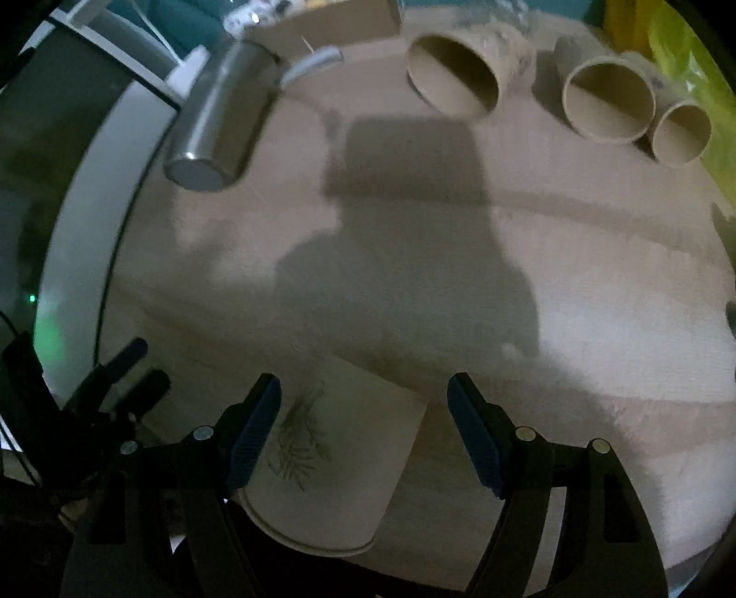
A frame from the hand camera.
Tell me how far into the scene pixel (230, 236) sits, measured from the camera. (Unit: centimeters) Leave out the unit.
20.9
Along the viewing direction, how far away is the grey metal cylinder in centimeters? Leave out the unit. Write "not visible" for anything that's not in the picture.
17.5
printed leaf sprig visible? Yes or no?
yes
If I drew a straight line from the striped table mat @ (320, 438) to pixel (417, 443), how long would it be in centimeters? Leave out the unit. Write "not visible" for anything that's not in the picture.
not visible
